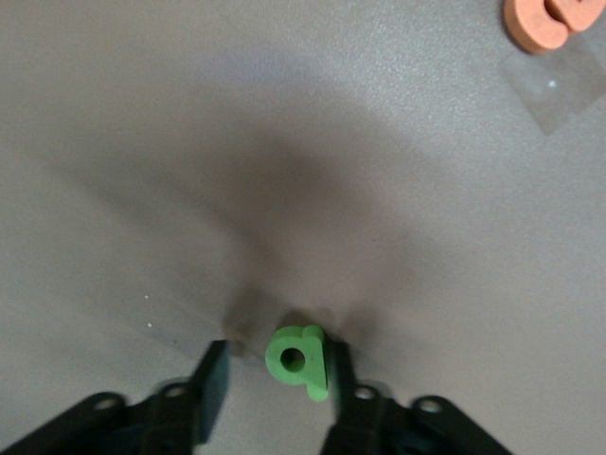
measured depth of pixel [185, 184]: 14 cm
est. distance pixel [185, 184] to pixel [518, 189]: 12 cm
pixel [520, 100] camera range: 12 cm
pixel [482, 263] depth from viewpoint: 14 cm
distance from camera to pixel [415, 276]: 14 cm
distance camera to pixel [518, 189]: 13 cm
